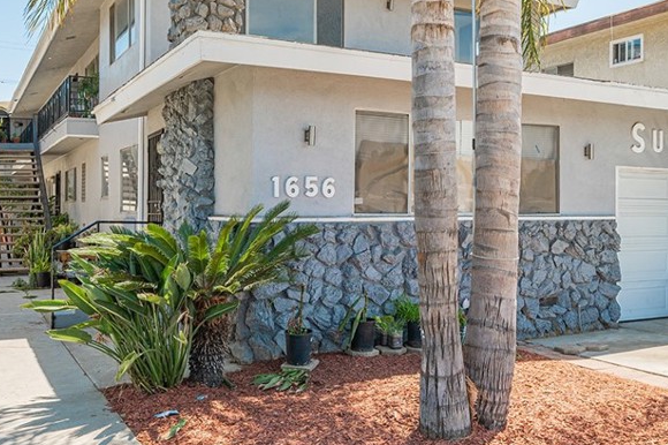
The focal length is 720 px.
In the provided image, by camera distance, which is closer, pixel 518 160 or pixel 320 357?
pixel 518 160

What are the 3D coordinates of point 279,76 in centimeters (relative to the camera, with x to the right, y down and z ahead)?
(-61, -165, 814)

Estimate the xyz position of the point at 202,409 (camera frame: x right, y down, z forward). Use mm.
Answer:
(-1061, 1520, 5988)

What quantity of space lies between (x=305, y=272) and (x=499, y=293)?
334cm

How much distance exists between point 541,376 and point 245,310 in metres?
3.22

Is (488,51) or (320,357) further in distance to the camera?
(320,357)

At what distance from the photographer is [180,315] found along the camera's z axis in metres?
6.32

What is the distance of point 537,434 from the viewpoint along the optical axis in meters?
5.18

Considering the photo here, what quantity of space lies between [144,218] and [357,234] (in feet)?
18.2

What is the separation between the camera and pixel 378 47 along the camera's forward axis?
12698 millimetres

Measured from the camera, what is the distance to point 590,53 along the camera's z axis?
1751 cm

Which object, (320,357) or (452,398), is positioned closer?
(452,398)

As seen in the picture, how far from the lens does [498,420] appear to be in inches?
204

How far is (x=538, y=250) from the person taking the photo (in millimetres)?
9657

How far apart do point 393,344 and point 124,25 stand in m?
8.42

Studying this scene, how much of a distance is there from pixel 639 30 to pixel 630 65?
809mm

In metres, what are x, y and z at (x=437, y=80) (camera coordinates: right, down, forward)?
(0.72, -0.98, 4.91)

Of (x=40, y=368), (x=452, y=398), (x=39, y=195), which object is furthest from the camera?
(x=39, y=195)

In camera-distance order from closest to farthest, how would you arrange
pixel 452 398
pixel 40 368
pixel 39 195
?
pixel 452 398 → pixel 40 368 → pixel 39 195

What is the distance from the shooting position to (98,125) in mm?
15735

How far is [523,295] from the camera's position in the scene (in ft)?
31.2

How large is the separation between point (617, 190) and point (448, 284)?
261 inches

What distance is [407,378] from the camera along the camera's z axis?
695 centimetres
